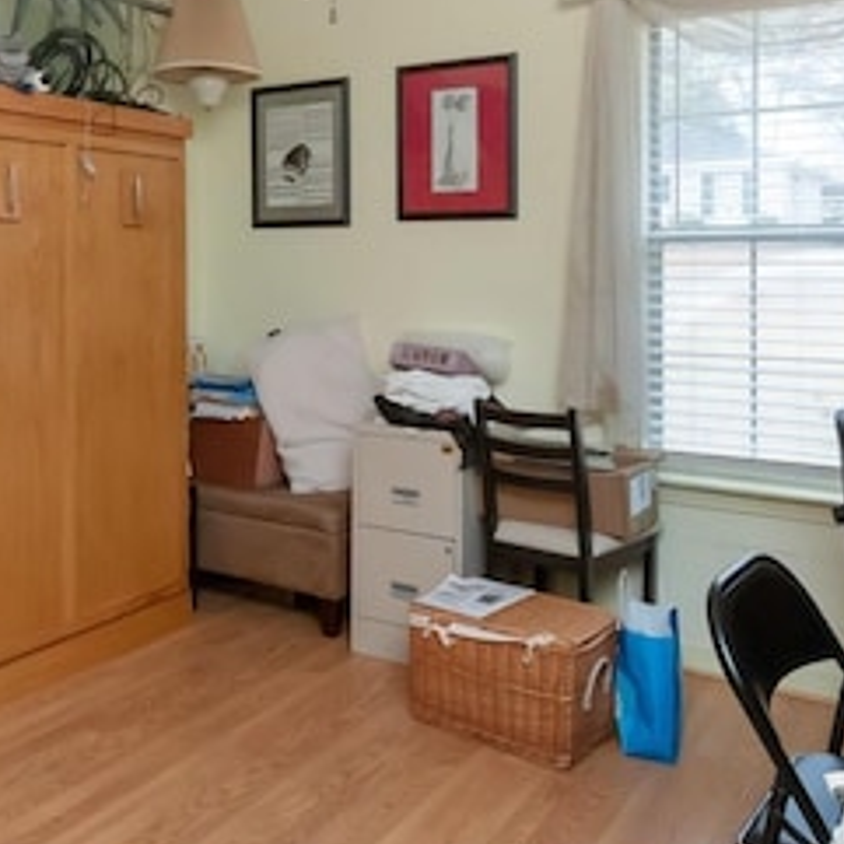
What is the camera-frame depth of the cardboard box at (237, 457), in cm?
392.0
